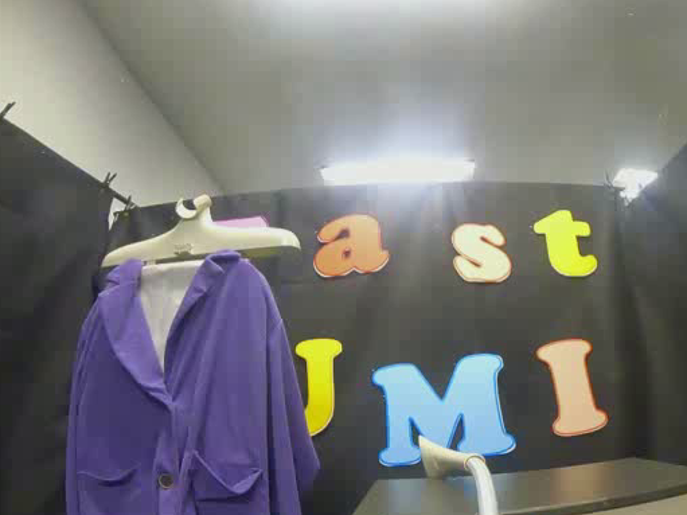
1. Of the two, the cabinet near <541, 494> and point <168, 159>, which is closest to the camera?
cabinet near <541, 494>
2. How far from the camera would you say point <213, 289> is? Give it in m. Leave out the unit.
0.65
3. Based on this photo, what's the distance between point <213, 289> and the cabinet near <541, 494>? Give it in m. Leave out the unit.
0.58
4. How far into the scene is point <537, 219>, counting from the camera? Give it in m. Leave out the unit.
1.30
5. When you look at this picture and think about how far things are from the camera, which would you say is nearer, point <586, 70> or point <242, 338>?
point <242, 338>
